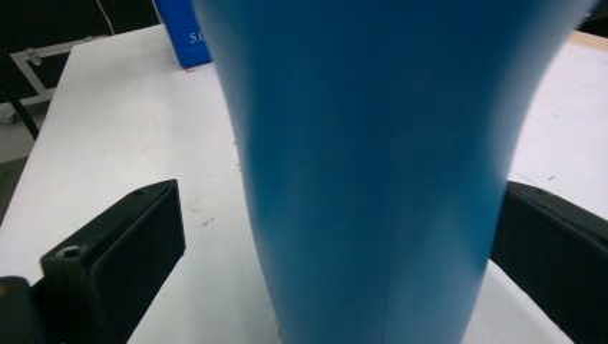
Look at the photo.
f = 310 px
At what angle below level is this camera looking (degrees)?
Approx. 42 deg.

